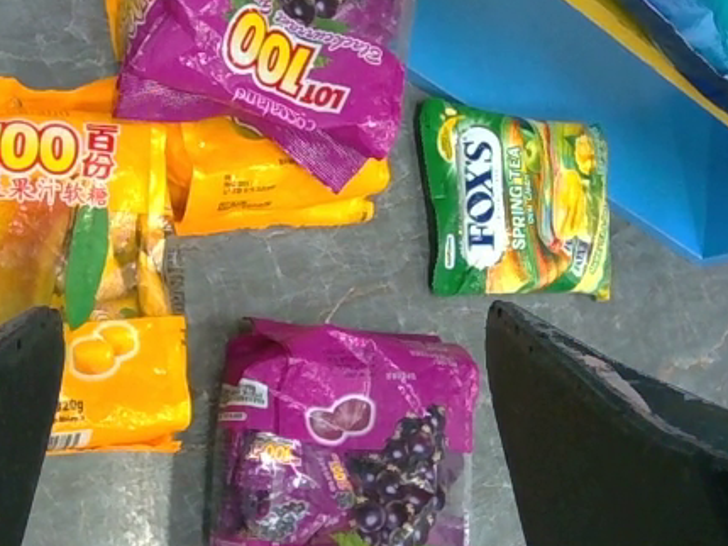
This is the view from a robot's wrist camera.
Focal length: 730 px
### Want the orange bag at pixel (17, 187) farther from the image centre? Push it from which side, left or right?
right

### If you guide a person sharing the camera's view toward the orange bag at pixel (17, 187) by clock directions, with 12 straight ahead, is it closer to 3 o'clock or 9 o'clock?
9 o'clock

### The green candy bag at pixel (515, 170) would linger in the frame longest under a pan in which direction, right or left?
right

